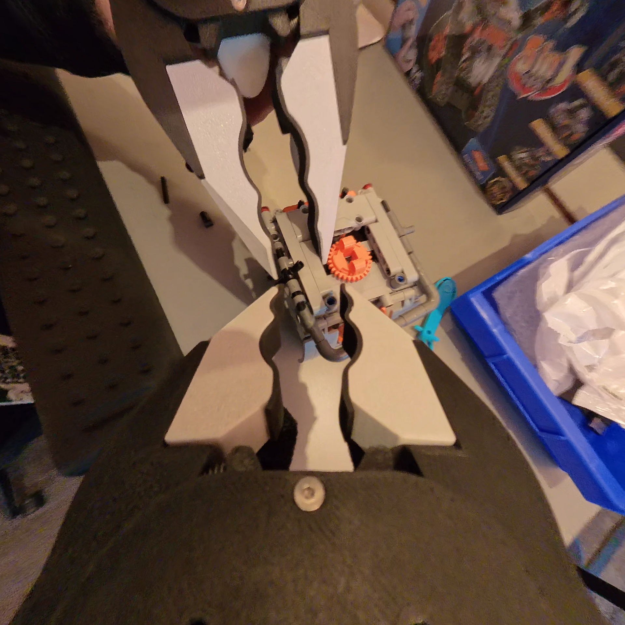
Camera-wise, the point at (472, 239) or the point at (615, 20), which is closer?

The point at (615, 20).

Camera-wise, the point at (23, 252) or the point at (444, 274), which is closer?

The point at (23, 252).

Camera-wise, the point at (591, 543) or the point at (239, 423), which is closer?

The point at (239, 423).

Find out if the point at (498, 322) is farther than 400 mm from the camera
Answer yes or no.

No.

